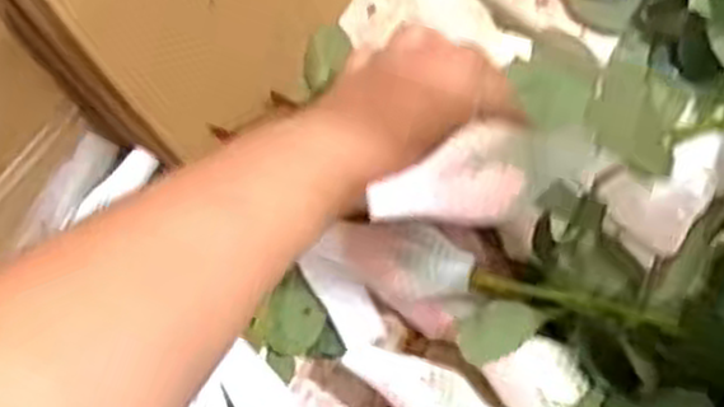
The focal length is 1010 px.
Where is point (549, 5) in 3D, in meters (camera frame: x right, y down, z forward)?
(0.102, -0.109, 0.577)

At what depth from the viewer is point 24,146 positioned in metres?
0.460

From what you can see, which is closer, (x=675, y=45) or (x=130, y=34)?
(x=130, y=34)

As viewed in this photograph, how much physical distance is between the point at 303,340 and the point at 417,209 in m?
0.149

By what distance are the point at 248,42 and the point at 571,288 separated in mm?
198

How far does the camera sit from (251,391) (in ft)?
1.560

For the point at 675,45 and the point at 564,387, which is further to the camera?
the point at 675,45

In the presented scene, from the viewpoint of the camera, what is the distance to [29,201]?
484mm

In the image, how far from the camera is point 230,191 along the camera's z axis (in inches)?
14.06

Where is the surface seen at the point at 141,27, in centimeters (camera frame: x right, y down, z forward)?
(-9.9, -7.9, 44.8)

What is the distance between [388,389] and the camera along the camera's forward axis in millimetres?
448

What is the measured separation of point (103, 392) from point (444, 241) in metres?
0.200

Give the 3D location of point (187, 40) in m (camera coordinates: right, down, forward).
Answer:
(-0.083, -0.077, 0.475)

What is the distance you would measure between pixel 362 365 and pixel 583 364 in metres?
0.094

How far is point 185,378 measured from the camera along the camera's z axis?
0.339 m

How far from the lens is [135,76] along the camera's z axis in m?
0.453

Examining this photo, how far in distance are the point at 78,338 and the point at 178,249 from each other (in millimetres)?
48

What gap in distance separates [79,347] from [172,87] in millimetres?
199

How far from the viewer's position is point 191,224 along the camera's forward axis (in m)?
0.342

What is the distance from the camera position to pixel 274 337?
1.615ft
